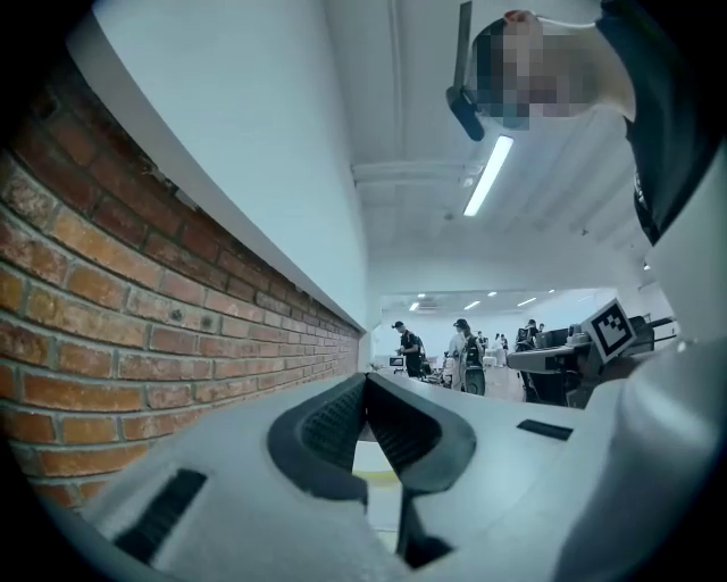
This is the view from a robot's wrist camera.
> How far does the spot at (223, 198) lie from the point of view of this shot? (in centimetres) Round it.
Roughly 27 centimetres.
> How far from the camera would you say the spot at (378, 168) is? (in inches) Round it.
60 inches.
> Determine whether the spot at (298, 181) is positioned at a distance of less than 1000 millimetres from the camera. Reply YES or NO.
YES
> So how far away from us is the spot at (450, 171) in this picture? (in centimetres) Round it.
Somewhere near 145 centimetres.
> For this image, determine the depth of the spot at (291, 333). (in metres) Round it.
Roughly 0.77 metres.
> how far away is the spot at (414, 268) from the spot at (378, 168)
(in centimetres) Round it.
Approximately 202 centimetres.
